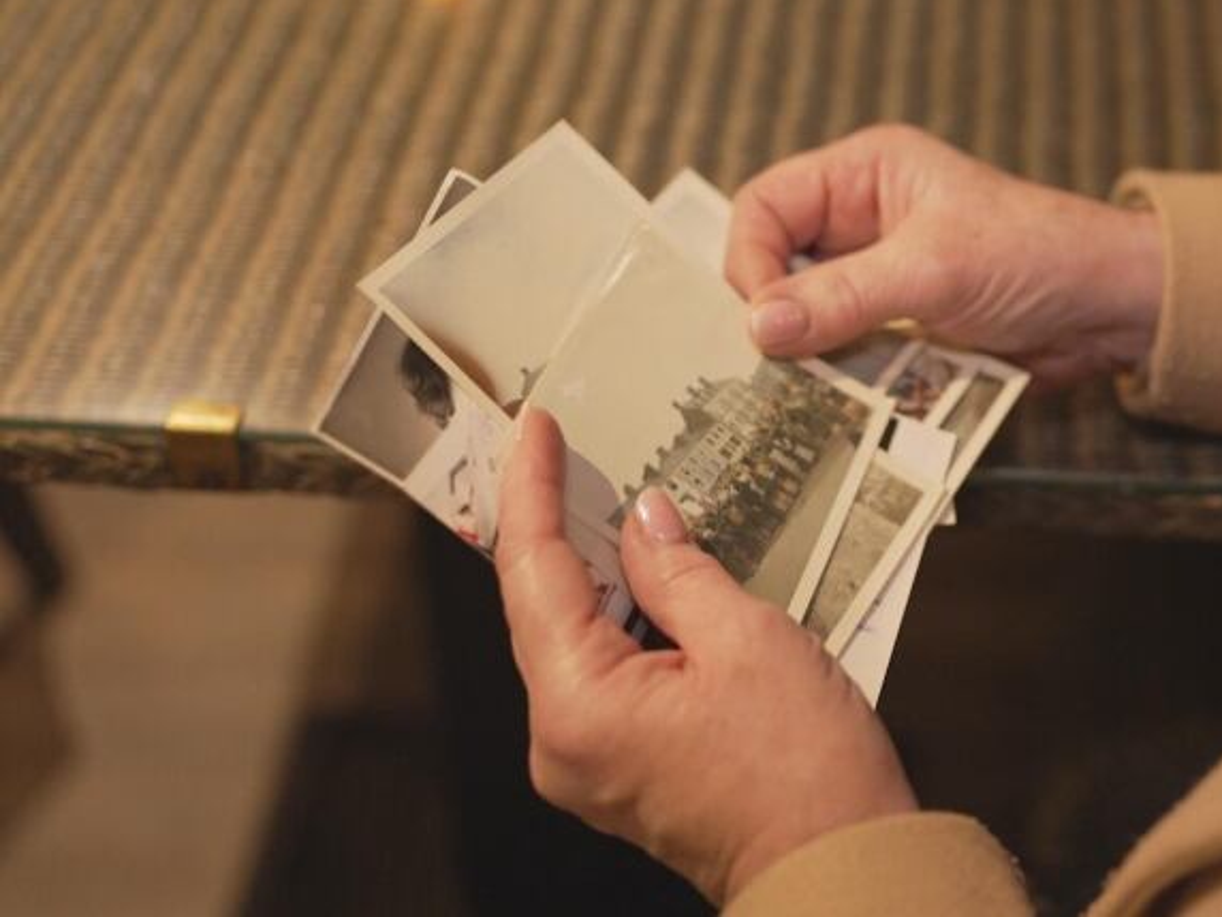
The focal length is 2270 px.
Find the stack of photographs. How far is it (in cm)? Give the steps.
Position in the image: (656, 394)
Edges: (368, 278), (938, 516)
Apparent size = sqrt((938 - 368)**2 + (516 - 278)**2) = 618 px
Real size ~ 19.7 cm
Distance from the camera = focal length * real size / apparent size = 2270 * 19.7 / 618 = 72.4 cm
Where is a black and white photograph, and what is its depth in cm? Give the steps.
Position in the image: (710, 424)
Edges: (586, 313), (834, 535)
Apparent size = sqrt((834 - 586)**2 + (535 - 313)**2) = 333 px
Real size ~ 10.7 cm
Distance from the camera = focal length * real size / apparent size = 2270 * 10.7 / 333 = 72.9 cm
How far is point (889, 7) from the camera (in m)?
0.898
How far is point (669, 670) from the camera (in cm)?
66.8
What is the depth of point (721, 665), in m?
0.665
